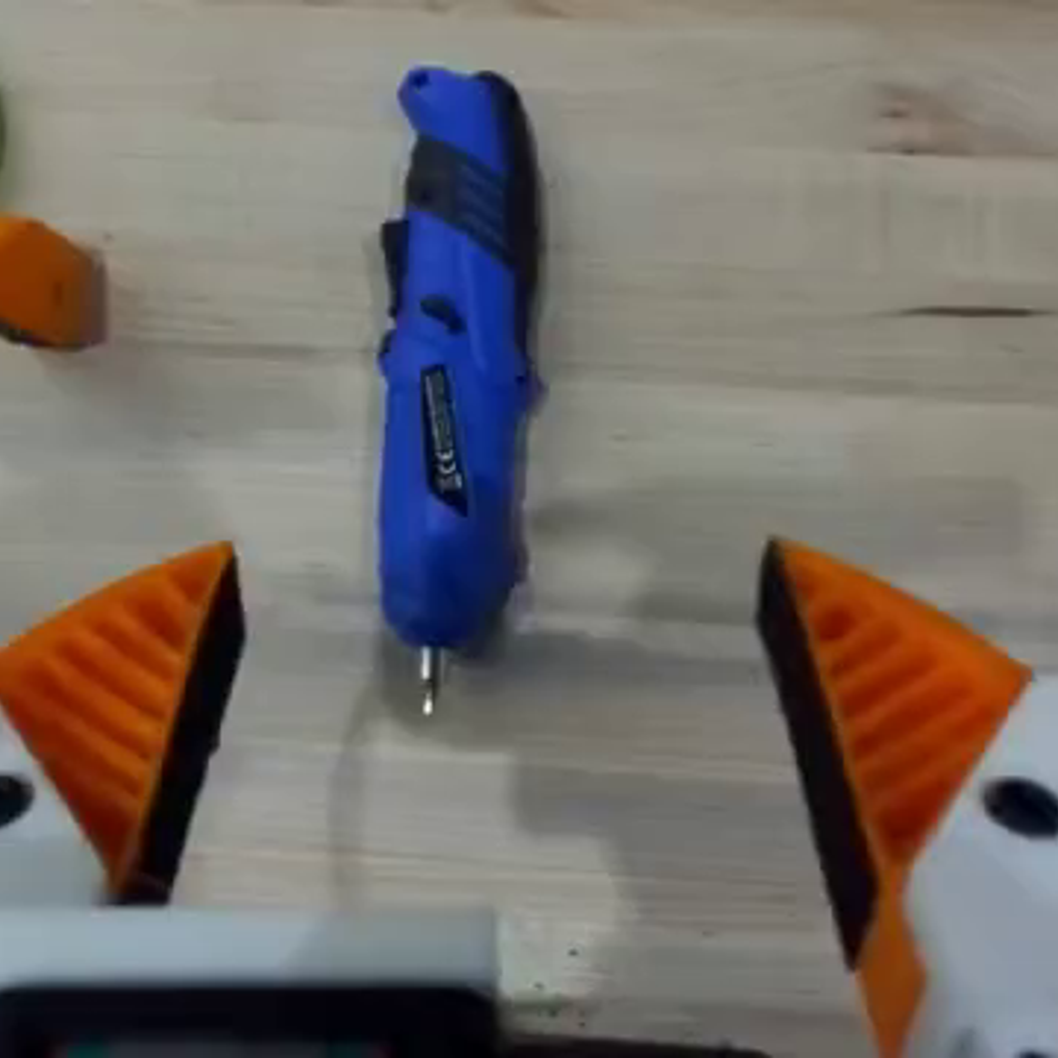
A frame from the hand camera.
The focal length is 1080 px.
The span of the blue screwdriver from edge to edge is 5.3 centimeters.
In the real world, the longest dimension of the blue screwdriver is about 20.0 centimeters.
